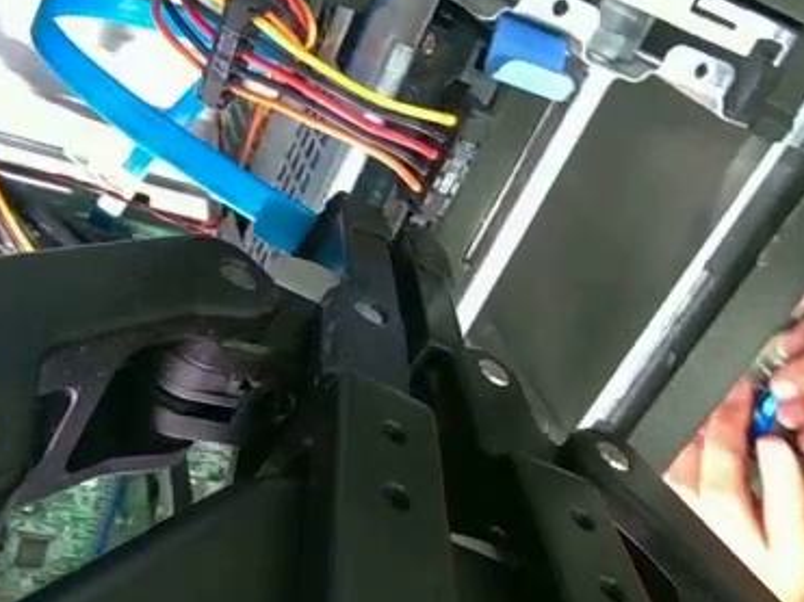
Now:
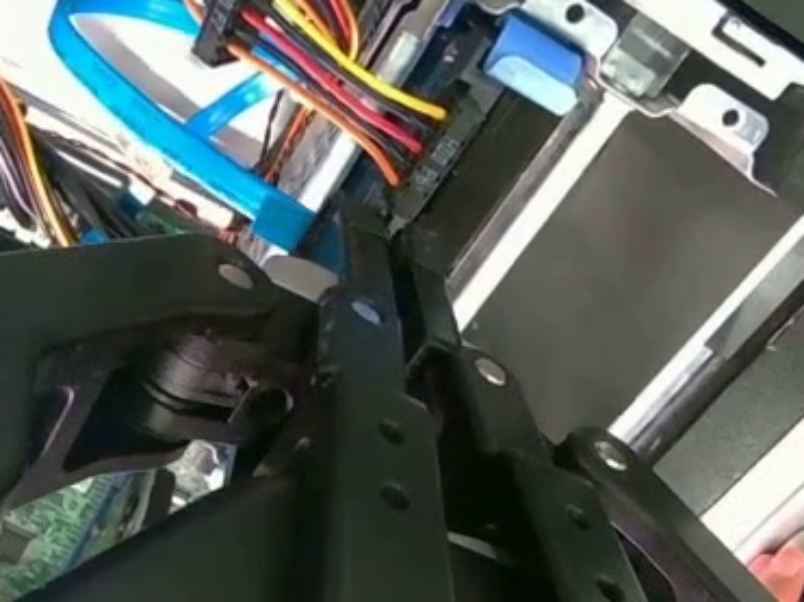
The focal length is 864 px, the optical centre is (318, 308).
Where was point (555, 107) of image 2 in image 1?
[551, 93]
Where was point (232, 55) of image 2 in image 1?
[236, 95]
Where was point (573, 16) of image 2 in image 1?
[559, 10]
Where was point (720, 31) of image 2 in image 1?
[696, 7]
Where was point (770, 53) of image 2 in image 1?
[739, 17]
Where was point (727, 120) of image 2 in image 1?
[699, 72]
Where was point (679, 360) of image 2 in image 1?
[682, 286]
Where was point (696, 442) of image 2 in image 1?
[706, 352]
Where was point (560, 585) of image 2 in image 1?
on the gripper
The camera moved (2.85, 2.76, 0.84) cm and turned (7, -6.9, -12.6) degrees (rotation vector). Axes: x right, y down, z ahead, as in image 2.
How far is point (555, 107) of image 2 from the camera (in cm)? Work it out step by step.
Same point in image 1: (551, 93)
Lens distortion: small
With the camera's turn undone = (551, 93) rotated by (-7, 6.9, 12.6) degrees = (692, 263)
Parallax in y = 263 - 107 = 156 px
Pixels from centre = 263 - 308 = -45 px
Depth = (focal length * move down - pixels from centre * move ahead) / parallax = (864 * 2.76 - (-45) * 0.84) / 156 = (2384.64 - (-37.8)) / 156 = 2422.44 / 156 = 15.5 cm
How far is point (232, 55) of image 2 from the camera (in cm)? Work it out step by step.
Same point in image 1: (236, 95)
Lens distortion: small
With the camera's turn undone = (236, 95) rotated by (-7, 6.9, 12.6) degrees = (376, 203)
Parallax in y = 203 - 55 = 148 px
Pixels from centre = 203 - 308 = -105 px
Depth = (focal length * move down - pixels from centre * move ahead) / parallax = (864 * 2.76 - (-105) * 0.84) / 148 = (2384.64 - (-88.2)) / 148 = 2472.84 / 148 = 16.7 cm
